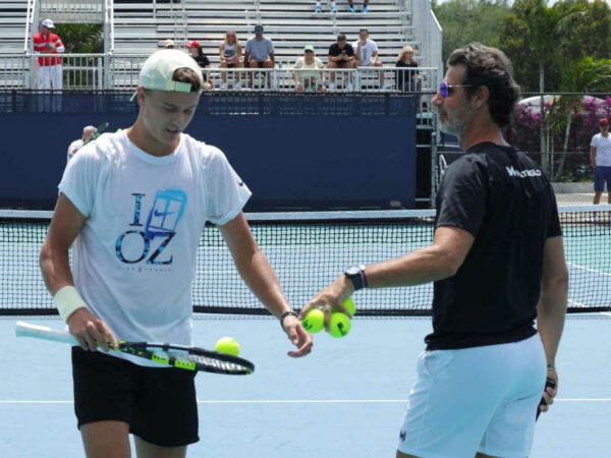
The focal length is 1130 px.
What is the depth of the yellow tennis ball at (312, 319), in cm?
331.2
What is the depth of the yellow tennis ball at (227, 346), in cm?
380.3
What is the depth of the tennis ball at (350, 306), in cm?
334.6
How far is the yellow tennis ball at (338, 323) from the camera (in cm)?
332.0
